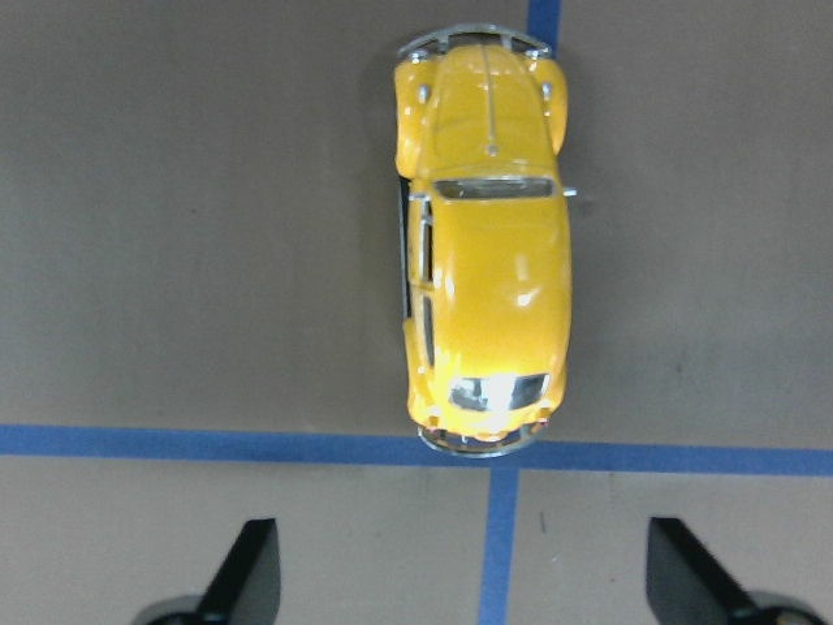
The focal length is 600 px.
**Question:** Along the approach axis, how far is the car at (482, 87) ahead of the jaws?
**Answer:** Close to 0.008 m.

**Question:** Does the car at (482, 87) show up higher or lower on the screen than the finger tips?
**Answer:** In the 2D image, the car at (482, 87) appears higher than the finger tips.

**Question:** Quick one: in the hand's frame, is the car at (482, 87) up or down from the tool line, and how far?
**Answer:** The gripper should go 0.117 m up.

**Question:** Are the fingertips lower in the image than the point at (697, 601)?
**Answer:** No.

